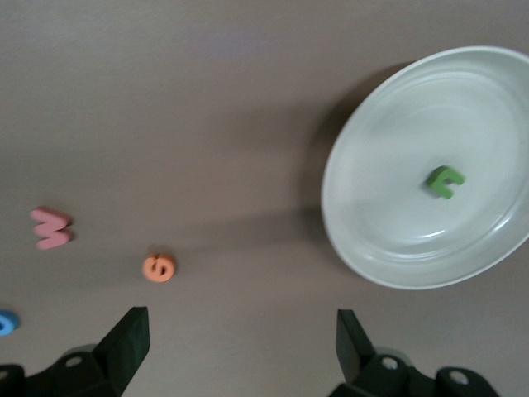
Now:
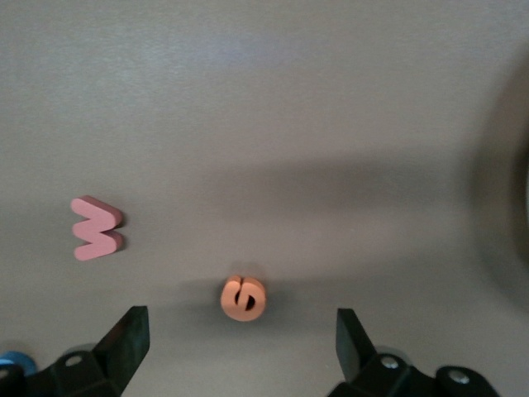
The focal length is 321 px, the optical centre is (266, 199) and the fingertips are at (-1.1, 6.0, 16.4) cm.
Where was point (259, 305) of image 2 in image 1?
[170, 271]
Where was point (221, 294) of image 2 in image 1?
[142, 266]
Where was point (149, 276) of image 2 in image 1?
[92, 256]
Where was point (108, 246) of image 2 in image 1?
[61, 239]
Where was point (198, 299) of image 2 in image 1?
[126, 269]
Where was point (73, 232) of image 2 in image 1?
[34, 232]
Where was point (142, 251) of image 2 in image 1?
[86, 240]
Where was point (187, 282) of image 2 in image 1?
[117, 259]
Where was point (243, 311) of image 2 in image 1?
[158, 275]
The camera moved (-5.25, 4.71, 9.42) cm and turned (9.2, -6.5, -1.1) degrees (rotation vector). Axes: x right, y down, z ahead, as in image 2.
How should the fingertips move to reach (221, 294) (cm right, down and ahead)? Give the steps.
Match in image 1: (142, 266)
Lens distortion: small
Without the rotation = (142, 266) rotated by (-9.2, 6.5, 1.1) degrees = (176, 316)
Disparity in x = 176 - 221 = -45 px
Pixels from centre = 176 - 266 = -90 px
Depth = (focal length · move right - pixels from centre · move ahead) / disparity = (321 · (-5.25) - (-90) · 9.42) / (-45) = (-1685.25 - (-847.8)) / (-45) = -837.45 / (-45) = 18.6 cm
Right of the camera = (x - centre x) · depth / focal length = (221 - 266) · 18.6 / 321 = -2.6 cm
Down from the camera = (y - centre y) · depth / focal length = (294 - 199) · 18.6 / 321 = 5.5 cm
Offset = (right, down, depth) - fingertips = (-2.6, 5.5, 18.6) - (-1.1, 6.0, 16.4) = (-1.5, -0.5, 2.2) cm
If I closed now, would that point be between the fingertips? no
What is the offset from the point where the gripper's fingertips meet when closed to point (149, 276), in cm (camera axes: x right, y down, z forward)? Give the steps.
Match in image 1: (92, 256)
Lens distortion: small
Without the rotation = (92, 256) rotated by (-9.2, 6.5, 1.1) degrees = (129, 304)
Disparity in y = 304 - 276 = 28 px
Pixels from centre = 304 - 199 = 105 px
Depth = (focal length · move down - pixels from centre · move ahead) / disparity = (321 · 4.71 - 105 · 9.42) / 28 = (1511.91 - 989.1) / 28 = 522.81 / 28 = 18.7 cm
Right of the camera = (x - centre x) · depth / focal length = (149 - 266) · 18.7 / 321 = -6.8 cm
Down from the camera = (y - centre y) · depth / focal length = (276 - 199) · 18.7 / 321 = 4.5 cm
Offset = (right, down, depth) - fingertips = (-6.8, 4.5, 18.7) - (-1.1, 6.0, 16.4) = (-5.7, -1.5, 2.3) cm
If I closed now, would that point be between the fingertips? no
